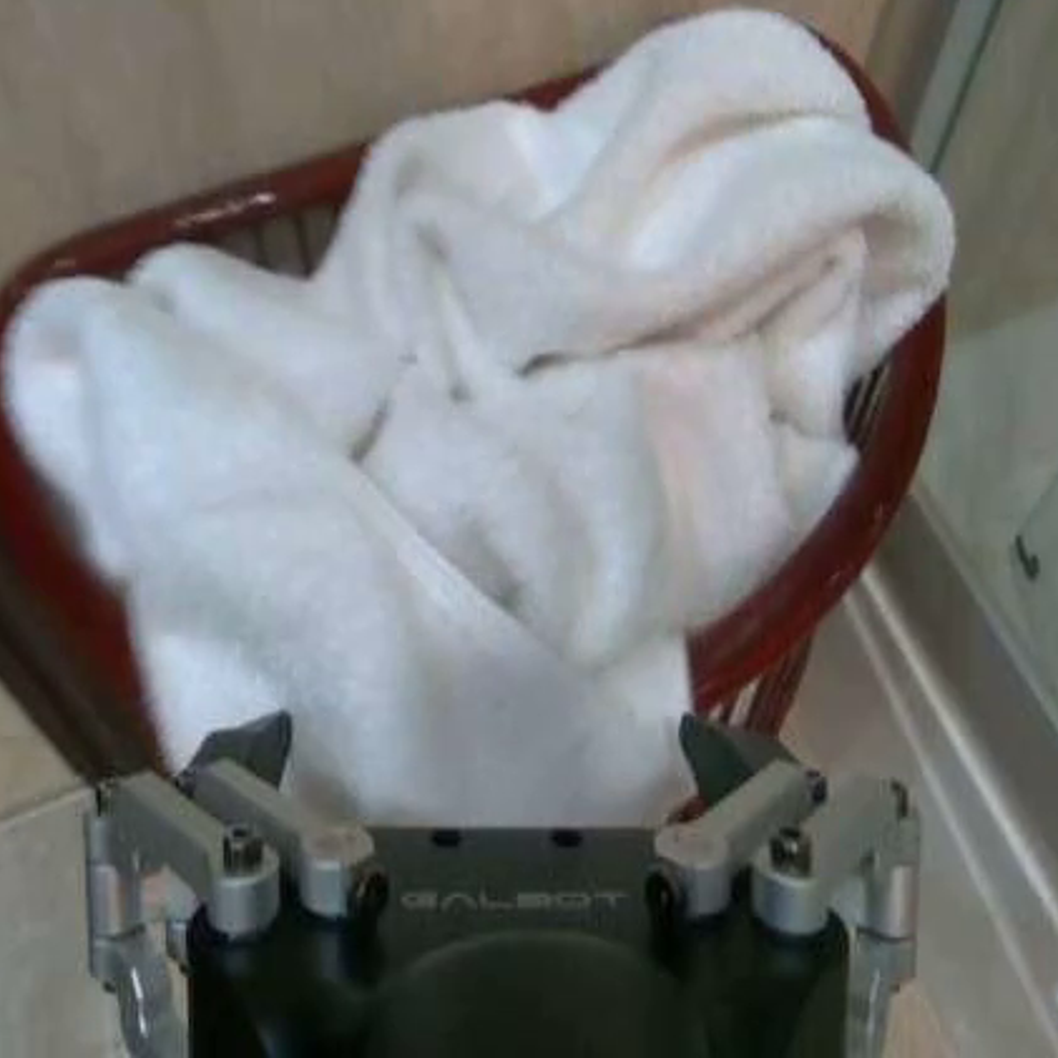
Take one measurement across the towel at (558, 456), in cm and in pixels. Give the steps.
True size ≈ 30.1 cm
Opposite edges: (136, 649), (944, 282)
Size in pixels = √((944 - 136)² + (649 - 282)²) = 887 px
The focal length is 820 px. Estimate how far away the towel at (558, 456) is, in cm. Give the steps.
Depth = focal length · true size / size in pixels = 820 · 30.1 / 887 = 27.8 cm
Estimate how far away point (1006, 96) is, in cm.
40.5
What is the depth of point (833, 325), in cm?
29.8
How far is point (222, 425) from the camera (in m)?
0.27
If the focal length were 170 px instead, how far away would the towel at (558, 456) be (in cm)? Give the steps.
Depth = focal length · true size / size in pixels = 170 · 30.1 / 887 = 5.8 cm
